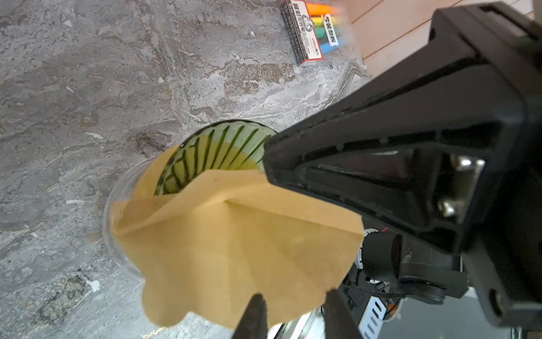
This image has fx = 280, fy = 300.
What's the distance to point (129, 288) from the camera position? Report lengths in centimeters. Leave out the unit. 27
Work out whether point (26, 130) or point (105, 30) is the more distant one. point (105, 30)
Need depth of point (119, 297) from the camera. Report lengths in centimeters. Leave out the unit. 26
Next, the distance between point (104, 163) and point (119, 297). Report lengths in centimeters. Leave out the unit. 11
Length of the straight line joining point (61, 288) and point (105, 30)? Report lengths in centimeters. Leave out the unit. 21
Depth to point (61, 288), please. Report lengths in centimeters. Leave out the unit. 24
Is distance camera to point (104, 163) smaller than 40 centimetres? Yes.
